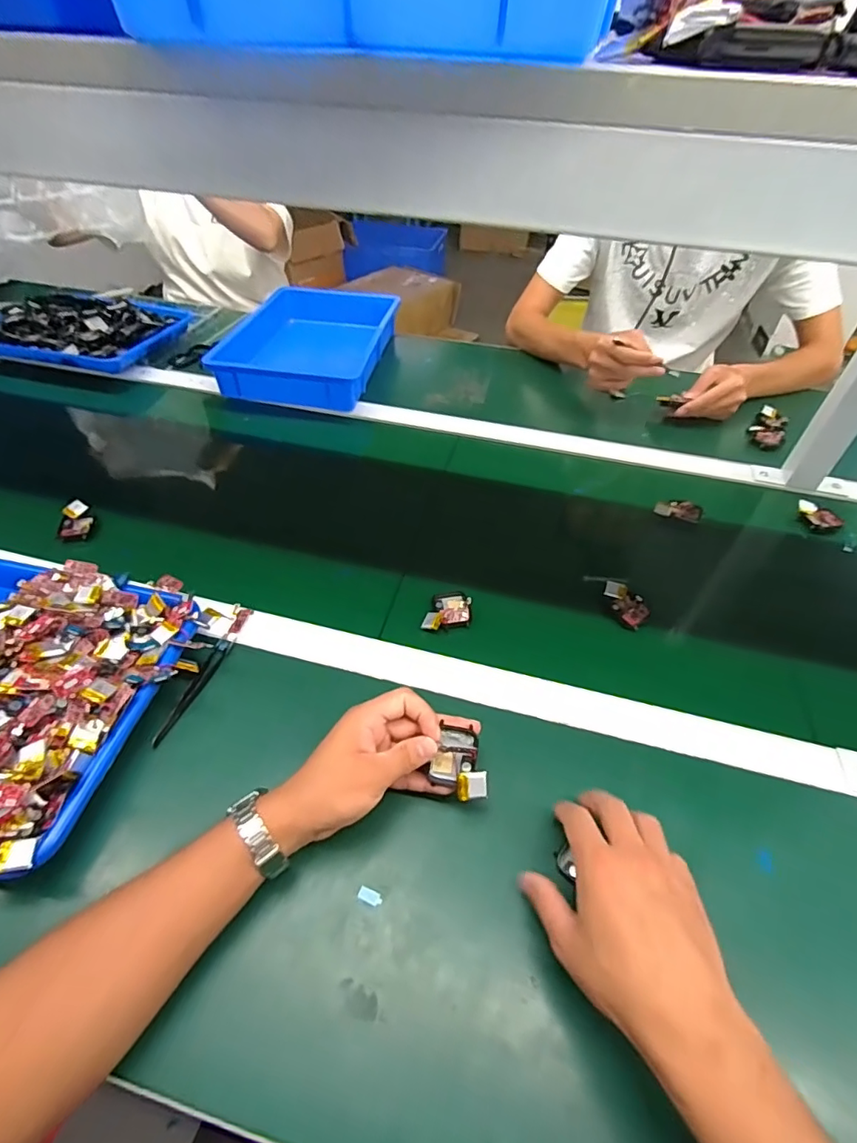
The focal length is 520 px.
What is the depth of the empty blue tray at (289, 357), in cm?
93.4
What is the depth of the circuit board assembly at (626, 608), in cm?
55.4
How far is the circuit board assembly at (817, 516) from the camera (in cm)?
66.2
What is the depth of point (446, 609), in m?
0.534
